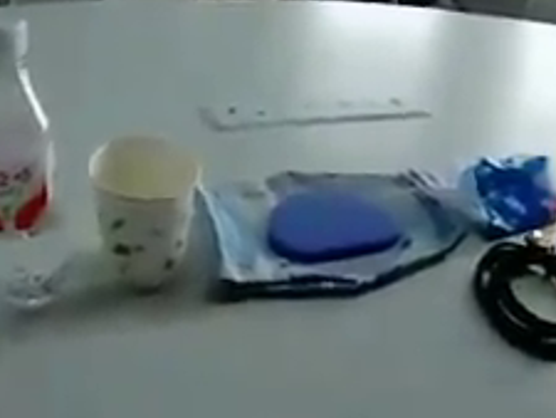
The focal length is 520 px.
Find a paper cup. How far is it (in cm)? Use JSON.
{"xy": [144, 176], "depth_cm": 34.0}
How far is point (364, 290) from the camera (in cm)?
35.4
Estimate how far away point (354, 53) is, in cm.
83.7
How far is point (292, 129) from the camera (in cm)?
56.1
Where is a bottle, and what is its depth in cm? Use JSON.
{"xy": [6, 144], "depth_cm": 24.5}
